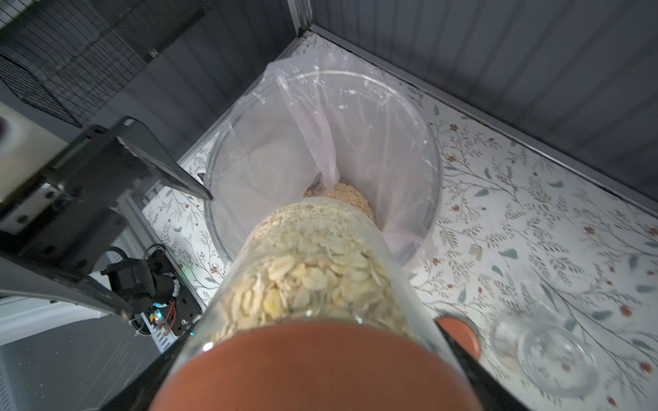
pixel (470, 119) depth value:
53.6 cm
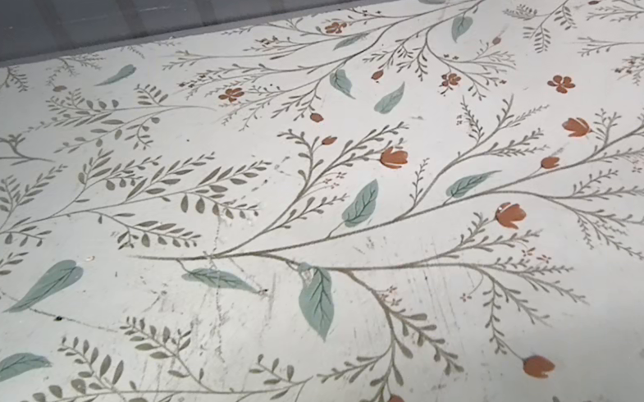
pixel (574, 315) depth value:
22.2 cm
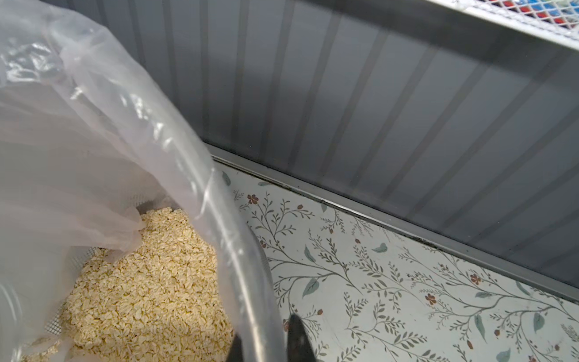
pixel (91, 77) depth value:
9.0 cm
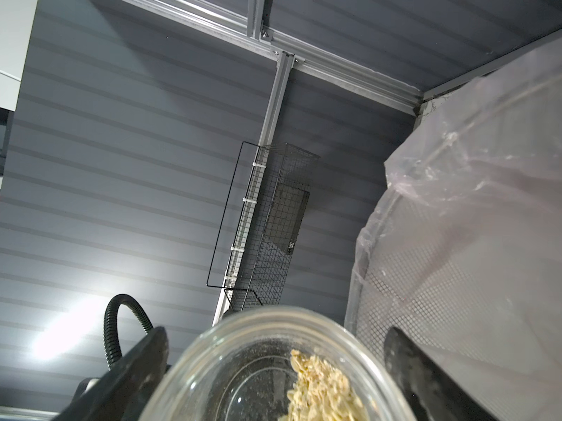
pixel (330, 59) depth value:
58.7 cm
